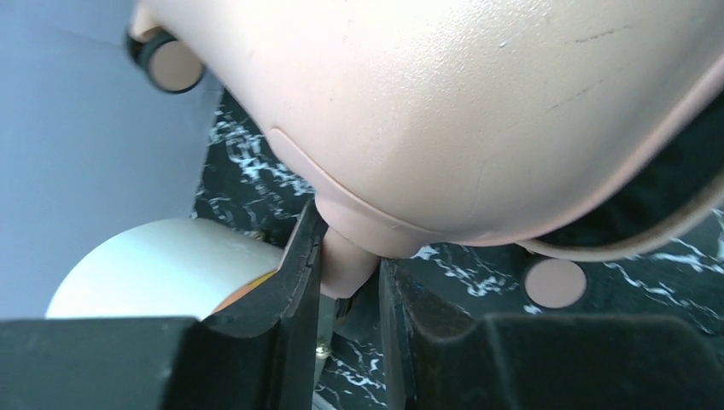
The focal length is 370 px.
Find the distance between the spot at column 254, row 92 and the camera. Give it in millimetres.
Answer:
101 mm or so.
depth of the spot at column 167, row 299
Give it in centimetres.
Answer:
27.8 cm.
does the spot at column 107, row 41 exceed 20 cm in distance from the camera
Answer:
Yes.
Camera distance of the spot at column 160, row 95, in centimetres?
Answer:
Estimated at 46.0 cm.
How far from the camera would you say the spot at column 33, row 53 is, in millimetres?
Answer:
Its depth is about 340 mm.
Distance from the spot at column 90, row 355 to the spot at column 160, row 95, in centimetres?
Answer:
Just about 50.6 cm.
